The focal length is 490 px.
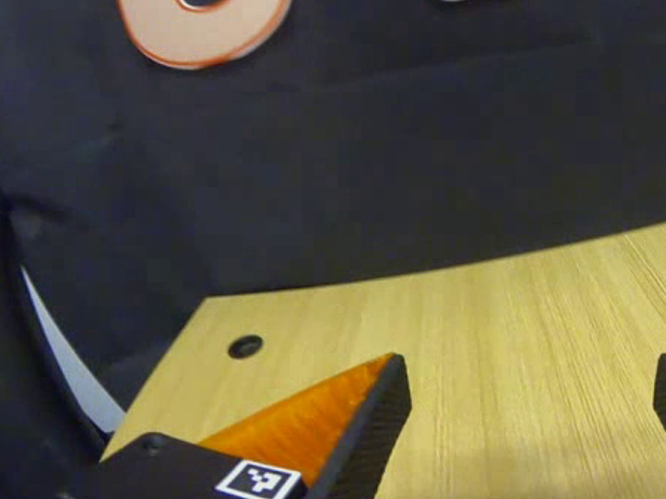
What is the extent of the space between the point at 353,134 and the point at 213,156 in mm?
167

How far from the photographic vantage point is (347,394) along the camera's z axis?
0.409 ft

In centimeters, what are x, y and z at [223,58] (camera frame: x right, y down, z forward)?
(-12.3, -20.1, 43.6)

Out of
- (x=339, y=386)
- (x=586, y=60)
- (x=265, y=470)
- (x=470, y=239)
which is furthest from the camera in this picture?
(x=470, y=239)

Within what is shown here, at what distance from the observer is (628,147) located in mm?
408

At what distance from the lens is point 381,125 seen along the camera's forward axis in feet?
1.50

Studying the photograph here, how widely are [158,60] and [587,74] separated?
0.45m

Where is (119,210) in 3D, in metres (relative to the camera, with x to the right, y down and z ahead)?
(-0.292, -0.041, 0.593)

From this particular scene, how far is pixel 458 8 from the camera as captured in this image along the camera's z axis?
0.36 meters

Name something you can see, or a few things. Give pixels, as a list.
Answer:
- counter (528, 315)

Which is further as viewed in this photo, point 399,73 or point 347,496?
point 399,73

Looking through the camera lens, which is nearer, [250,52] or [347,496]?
[347,496]

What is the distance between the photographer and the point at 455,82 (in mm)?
411

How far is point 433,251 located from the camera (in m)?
0.53

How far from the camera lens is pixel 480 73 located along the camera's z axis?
0.40 m

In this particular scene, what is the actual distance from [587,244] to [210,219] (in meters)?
0.45

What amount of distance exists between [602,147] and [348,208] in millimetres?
284

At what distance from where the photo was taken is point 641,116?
383 mm
